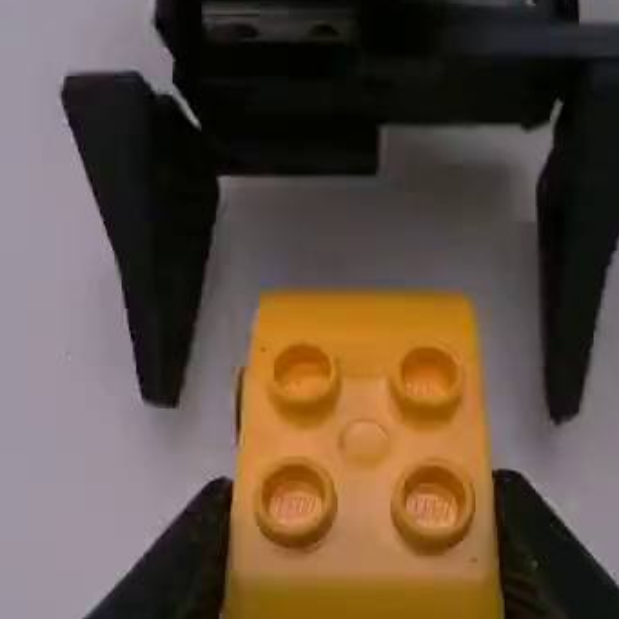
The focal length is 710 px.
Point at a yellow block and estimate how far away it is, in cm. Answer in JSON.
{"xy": [365, 614], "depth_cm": 7.7}
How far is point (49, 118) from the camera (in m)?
0.277
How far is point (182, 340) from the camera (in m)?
0.181
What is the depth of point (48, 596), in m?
0.171
